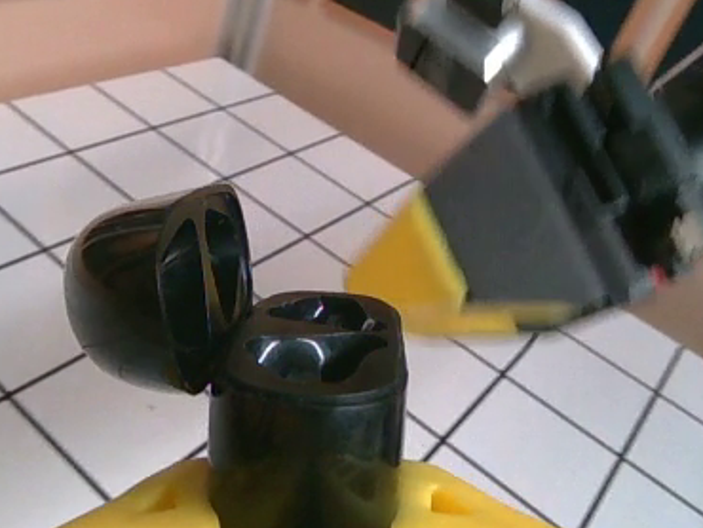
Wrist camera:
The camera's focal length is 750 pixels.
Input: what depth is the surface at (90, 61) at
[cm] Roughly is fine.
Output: About 76 centimeters from the camera.
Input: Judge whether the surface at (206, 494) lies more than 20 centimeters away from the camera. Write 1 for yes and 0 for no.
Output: 0
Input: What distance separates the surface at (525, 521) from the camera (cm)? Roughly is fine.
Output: The camera is 8 centimeters from the surface at (525, 521).
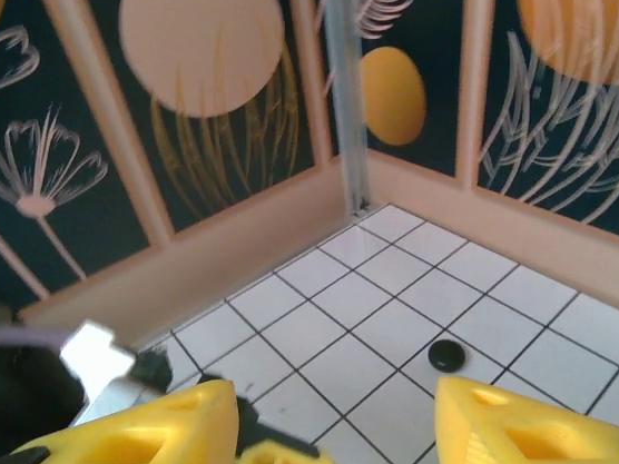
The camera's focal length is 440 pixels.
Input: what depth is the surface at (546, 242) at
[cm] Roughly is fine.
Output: About 67 centimeters from the camera.
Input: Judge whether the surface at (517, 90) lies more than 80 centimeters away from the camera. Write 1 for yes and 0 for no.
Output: 0
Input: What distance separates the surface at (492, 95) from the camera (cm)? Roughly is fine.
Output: The camera is 63 centimeters from the surface at (492, 95).
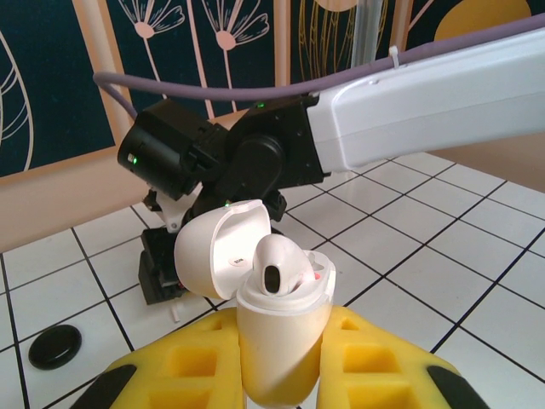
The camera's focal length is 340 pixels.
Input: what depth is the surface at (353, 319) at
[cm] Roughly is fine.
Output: About 8 centimeters from the camera.
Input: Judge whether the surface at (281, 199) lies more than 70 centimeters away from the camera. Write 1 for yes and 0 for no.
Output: 0
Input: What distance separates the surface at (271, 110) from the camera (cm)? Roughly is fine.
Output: The camera is 22 centimeters from the surface at (271, 110).
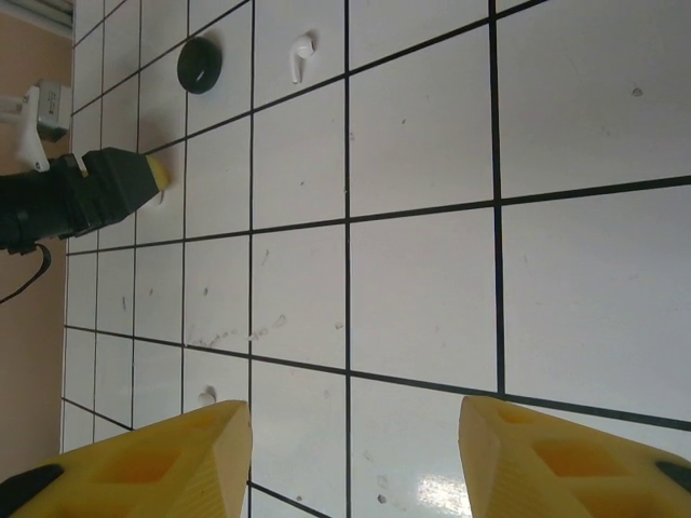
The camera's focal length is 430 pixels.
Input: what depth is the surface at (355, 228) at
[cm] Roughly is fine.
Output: About 28 centimeters from the camera.
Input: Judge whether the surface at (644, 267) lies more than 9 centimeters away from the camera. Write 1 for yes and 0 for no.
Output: 1
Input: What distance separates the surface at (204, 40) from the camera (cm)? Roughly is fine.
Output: The camera is 38 centimeters from the surface at (204, 40).
